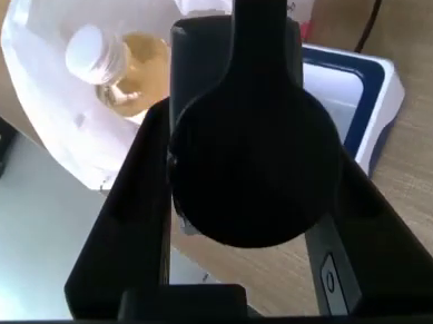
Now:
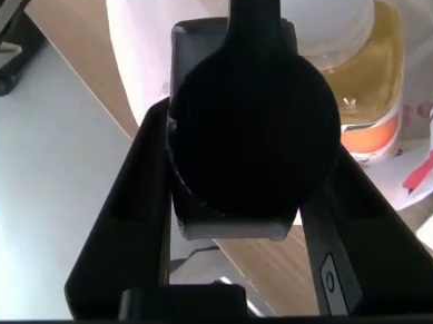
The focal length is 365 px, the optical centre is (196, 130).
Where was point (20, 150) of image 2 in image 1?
[21, 229]
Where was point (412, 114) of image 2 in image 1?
hidden
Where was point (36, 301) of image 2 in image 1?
out of view
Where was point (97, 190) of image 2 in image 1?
hidden
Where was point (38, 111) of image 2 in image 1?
[29, 188]
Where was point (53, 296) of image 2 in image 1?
out of view
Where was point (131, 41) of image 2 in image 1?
[39, 102]
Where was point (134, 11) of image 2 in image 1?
[36, 81]
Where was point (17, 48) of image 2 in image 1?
out of view
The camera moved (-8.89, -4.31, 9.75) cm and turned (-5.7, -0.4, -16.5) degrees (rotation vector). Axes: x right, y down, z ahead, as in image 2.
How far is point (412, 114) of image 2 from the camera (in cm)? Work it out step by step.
In image 1: hidden, so can't triangulate
Depth ≈ 26.2 cm
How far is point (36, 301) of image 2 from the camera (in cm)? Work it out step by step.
In image 1: out of view, so can't triangulate
Depth ≈ 129.6 cm
